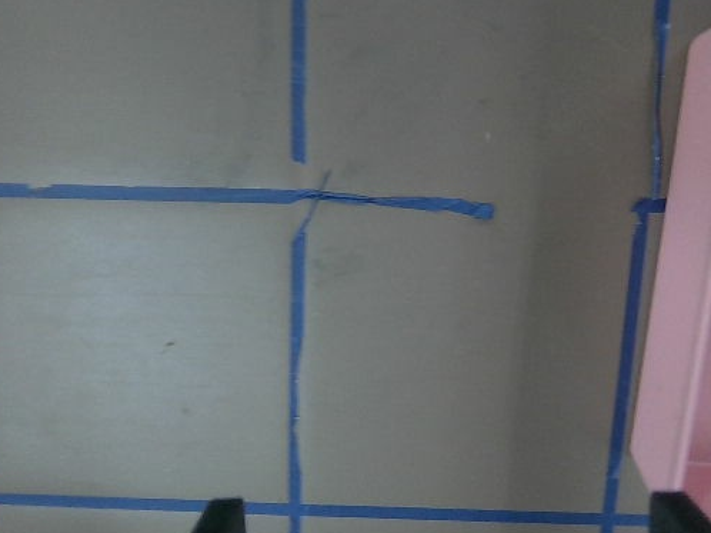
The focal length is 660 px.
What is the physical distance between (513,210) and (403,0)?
0.471ft

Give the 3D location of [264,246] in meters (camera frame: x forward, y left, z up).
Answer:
(0.437, 0.059, 0.013)

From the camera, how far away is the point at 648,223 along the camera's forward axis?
1.333ft

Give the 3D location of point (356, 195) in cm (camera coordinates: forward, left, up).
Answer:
(42.3, -0.1, 4.5)

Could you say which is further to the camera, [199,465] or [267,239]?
[199,465]

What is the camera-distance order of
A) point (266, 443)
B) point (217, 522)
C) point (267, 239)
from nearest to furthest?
point (217, 522), point (267, 239), point (266, 443)

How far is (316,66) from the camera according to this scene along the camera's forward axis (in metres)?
0.409

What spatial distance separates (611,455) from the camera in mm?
444

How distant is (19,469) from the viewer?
49.1cm

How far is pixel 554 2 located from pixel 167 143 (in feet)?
0.827

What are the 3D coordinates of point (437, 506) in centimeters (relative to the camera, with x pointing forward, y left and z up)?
(46.5, -5.8, -17.0)

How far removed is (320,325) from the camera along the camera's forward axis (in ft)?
1.460

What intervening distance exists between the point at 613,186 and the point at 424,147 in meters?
0.120

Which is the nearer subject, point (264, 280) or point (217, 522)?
point (217, 522)

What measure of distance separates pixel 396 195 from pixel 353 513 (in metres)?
0.230

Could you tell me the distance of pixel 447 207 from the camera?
1.375 ft

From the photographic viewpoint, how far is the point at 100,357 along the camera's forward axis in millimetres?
465

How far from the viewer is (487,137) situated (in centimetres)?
40.7

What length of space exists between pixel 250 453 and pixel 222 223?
0.164 m

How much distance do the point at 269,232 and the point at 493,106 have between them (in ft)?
0.533

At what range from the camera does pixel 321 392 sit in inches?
17.94

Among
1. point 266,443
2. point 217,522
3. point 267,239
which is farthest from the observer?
point 266,443

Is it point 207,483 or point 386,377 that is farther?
point 207,483
